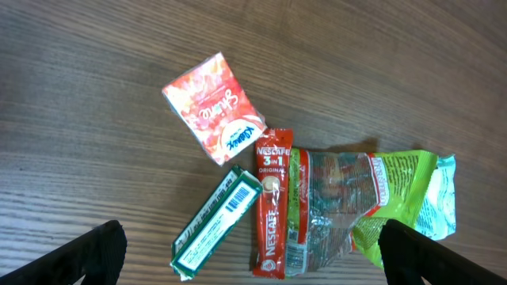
Q1. Estimate the left/right move needed to align the gripper with the green snack bag near (402, 169). (in inches) Digits only. Positive means left.
A1. -5.9

Q2. Say whether the arm needs to shift left or right to align with the teal packet near (238, 190).
A2. left

Q3. Say the depth of the teal packet near (238, 190). (in inches) Digits only.
A3. 8.3

Q4. How much further along its pointing direction must the tool tip go to reach the level of the green snack bag near (402, 169)? (in inches) Digits only.
A4. 5.9

